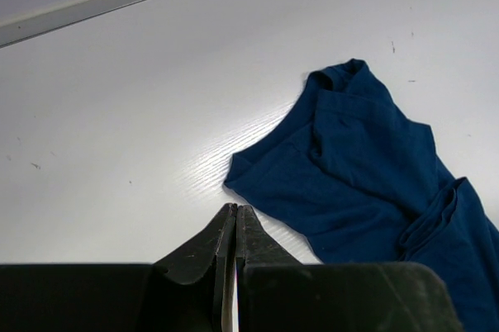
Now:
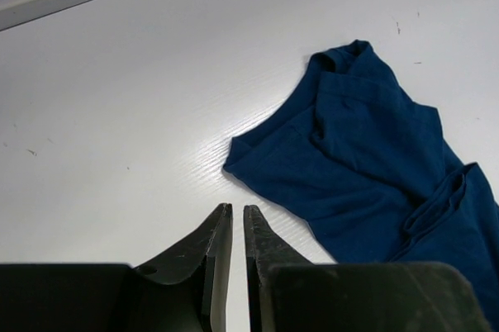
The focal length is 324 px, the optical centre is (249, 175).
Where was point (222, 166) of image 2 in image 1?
[223, 181]
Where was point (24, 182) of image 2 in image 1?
[25, 197]
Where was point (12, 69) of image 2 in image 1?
[15, 84]
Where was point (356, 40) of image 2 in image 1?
[352, 59]
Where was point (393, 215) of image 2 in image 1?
[389, 230]
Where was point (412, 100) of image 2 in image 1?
[406, 117]
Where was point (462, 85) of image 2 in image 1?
[453, 103]
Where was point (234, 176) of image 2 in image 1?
[234, 192]
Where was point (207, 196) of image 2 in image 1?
[208, 210]
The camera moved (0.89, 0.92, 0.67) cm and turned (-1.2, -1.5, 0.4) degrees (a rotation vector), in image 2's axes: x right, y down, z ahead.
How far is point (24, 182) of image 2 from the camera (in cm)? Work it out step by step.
In image 1: (25, 197)
Lens distortion: small
Without the rotation = (25, 197) rotated by (1.2, 1.5, -0.4) degrees = (38, 191)
Disparity in x = 38 - 24 = 14 px
Pixels from centre = 38 - 249 = -211 px
Depth = (focal length * move right - pixels from centre * move ahead) / disparity = (324 * 0.89 - (-211) * 0.67) / 14 = (288.36 - (-141.37)) / 14 = 429.73 / 14 = 30.7 cm
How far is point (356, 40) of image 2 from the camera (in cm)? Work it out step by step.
In image 1: (352, 59)
Lens distortion: small
Without the rotation = (352, 59) rotated by (1.2, 1.5, -0.4) degrees = (361, 49)
Disparity in y = 49 - 40 = 9 px, too small to triangulate
Depth ≈ 40.0 cm
